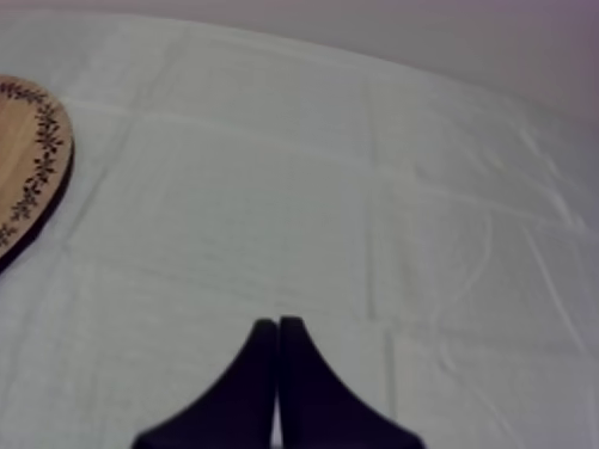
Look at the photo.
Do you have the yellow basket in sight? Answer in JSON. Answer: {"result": false}
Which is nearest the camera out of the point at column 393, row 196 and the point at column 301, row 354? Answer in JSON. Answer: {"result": "point at column 301, row 354"}
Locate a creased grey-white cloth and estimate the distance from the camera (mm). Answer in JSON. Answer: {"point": [360, 215], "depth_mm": 392}
